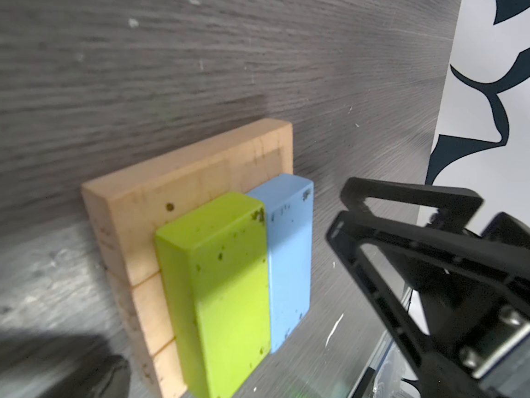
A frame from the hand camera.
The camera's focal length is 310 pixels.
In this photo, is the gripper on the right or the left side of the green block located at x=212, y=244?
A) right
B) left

A)

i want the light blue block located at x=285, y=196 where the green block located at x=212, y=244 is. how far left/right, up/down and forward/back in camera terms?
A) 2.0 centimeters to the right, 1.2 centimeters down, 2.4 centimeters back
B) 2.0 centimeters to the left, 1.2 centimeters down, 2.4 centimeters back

B)

